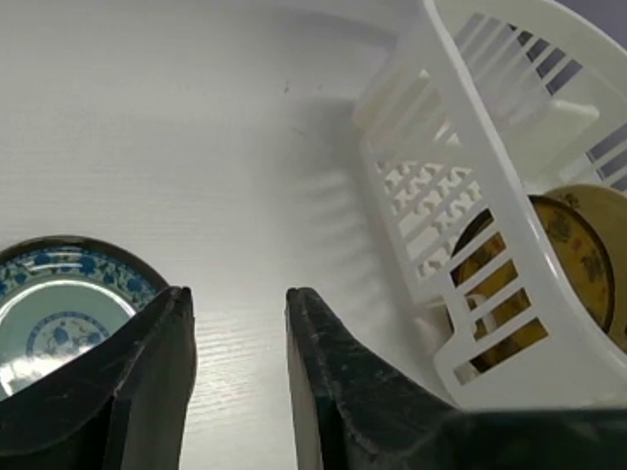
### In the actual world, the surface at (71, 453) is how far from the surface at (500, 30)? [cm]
roughly 67.8 centimetres

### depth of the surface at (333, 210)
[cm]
roughly 59.1 centimetres

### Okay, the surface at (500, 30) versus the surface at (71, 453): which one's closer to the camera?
the surface at (71, 453)

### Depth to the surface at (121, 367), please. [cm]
roughly 9.4 centimetres

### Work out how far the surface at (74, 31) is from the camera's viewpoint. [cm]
roughly 54.5 centimetres

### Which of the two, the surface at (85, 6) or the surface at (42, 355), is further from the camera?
the surface at (85, 6)

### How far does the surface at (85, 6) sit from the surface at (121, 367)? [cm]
roughly 54.8 centimetres

